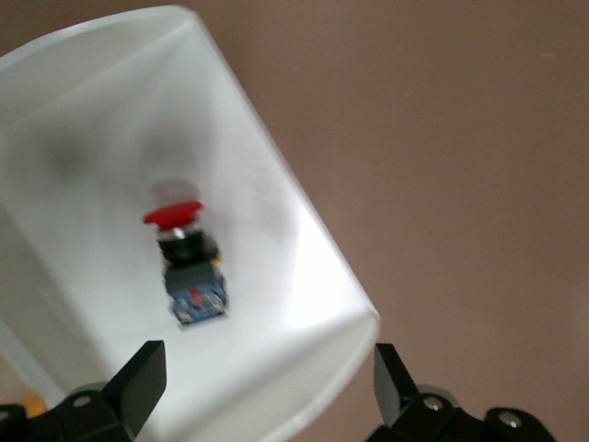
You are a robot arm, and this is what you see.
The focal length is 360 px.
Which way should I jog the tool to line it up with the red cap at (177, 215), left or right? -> left
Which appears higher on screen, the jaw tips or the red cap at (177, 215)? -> the red cap at (177, 215)
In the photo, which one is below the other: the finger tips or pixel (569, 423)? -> pixel (569, 423)
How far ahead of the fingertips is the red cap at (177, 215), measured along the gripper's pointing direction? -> 92 mm
